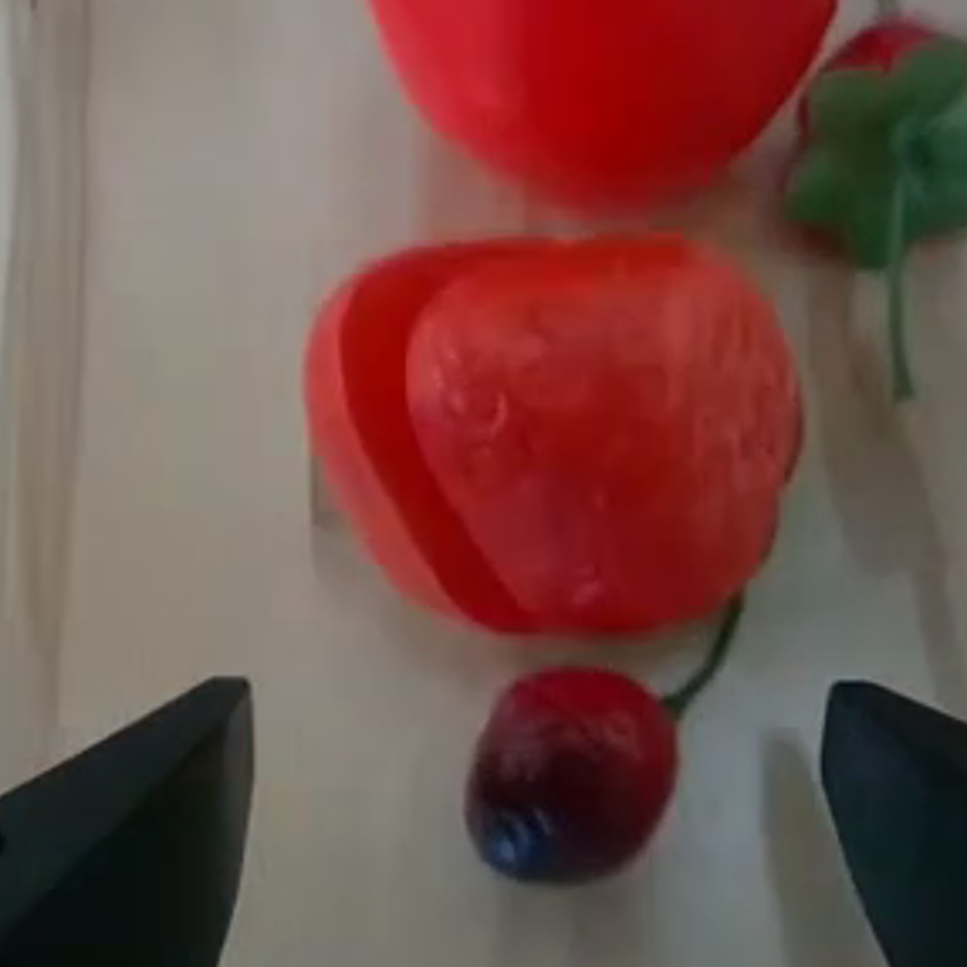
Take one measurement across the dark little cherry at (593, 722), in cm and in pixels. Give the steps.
Physical span ≈ 1.9 cm
Edge pixels: (504, 688), (678, 755)
Span in the image = √((678 − 504)² + (755 − 688)²) = 186 px
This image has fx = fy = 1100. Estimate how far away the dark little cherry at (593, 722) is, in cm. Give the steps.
Distance = focal length × physical span / span in the image = 1100 × 1.9 / 186 = 11.2 cm
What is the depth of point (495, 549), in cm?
10.8
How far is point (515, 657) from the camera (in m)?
0.132
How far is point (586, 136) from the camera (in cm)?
12.3
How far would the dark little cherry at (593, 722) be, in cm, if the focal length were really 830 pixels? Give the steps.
Distance = focal length × physical span / span in the image = 830 × 1.9 / 186 = 8.5 cm
